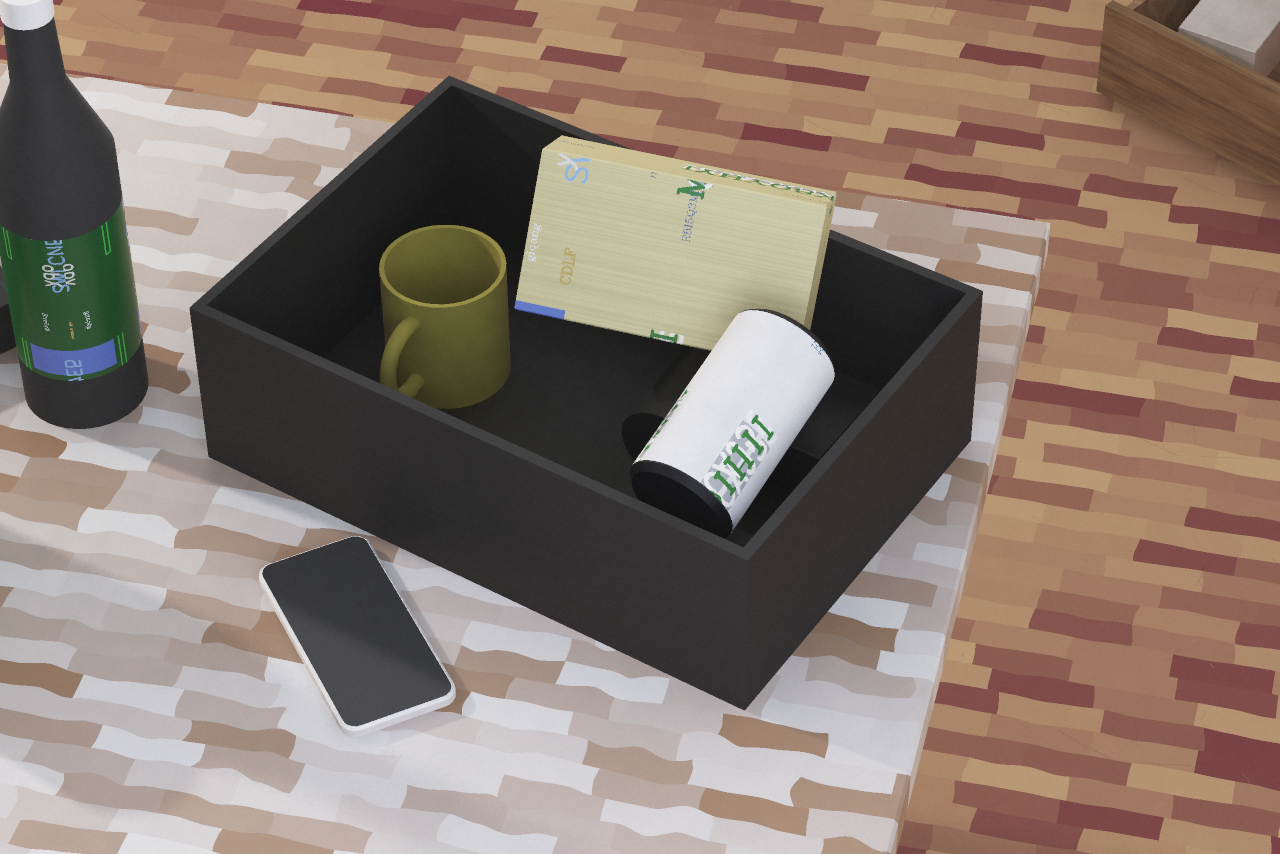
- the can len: 0.4 ft.
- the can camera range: 6.2 ft.
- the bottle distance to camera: 6.6 ft.
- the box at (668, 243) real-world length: 0.6 ft.
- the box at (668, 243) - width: 0.3 ft.
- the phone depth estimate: 6.5 ft.
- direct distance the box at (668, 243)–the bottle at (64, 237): 1.1 ft.
